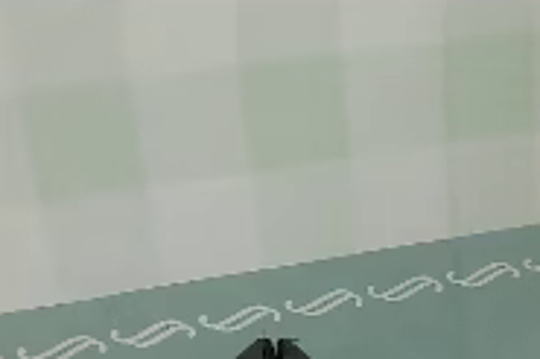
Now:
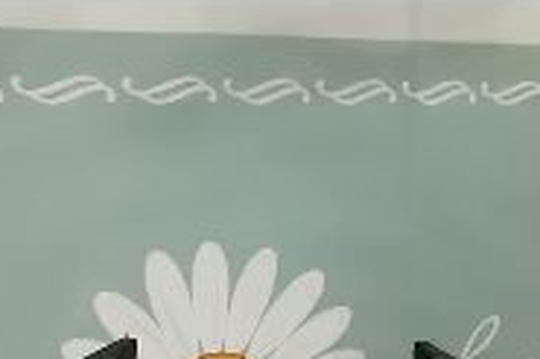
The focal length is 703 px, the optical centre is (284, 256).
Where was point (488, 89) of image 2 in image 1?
[532, 263]
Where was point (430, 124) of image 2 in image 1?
[477, 303]
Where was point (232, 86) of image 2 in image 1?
[295, 304]
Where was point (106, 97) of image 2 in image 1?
[188, 333]
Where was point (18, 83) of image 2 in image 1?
[121, 334]
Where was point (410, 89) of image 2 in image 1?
[456, 277]
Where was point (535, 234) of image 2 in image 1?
out of view
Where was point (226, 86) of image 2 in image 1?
[290, 305]
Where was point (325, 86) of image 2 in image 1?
[378, 289]
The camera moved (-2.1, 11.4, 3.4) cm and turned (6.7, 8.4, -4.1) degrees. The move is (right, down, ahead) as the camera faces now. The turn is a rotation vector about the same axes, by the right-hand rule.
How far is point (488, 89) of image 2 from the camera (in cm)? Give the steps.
Same point in image 1: (532, 263)
Lens distortion: small
Without the rotation = (532, 263) rotated by (-6.7, -8.4, 4.1) degrees = (419, 357)
Parallax in y = 357 - 89 = 268 px
Pixels from centre = 357 - 256 = 101 px
Depth = (focal length * move down - pixels from centre * move ahead) / parallax = (703 * 11.4 - 101 * 3.4) / 268 = (8014.2 - 343.4) / 268 = 7670.8 / 268 = 28.6 cm
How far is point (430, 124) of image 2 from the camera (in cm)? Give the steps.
Same point in image 1: (477, 303)
Lens distortion: small
Without the rotation = (477, 303) rotated by (-6.7, -8.4, 4.1) degrees = (365, 394)
Parallax in y = 394 - 124 = 270 px
Pixels from centre = 394 - 256 = 138 px
Depth = (focal length * move down - pixels from centre * move ahead) / parallax = (703 * 11.4 - 138 * 3.4) / 270 = (8014.2 - 469.2) / 270 = 7545 / 270 = 27.9 cm
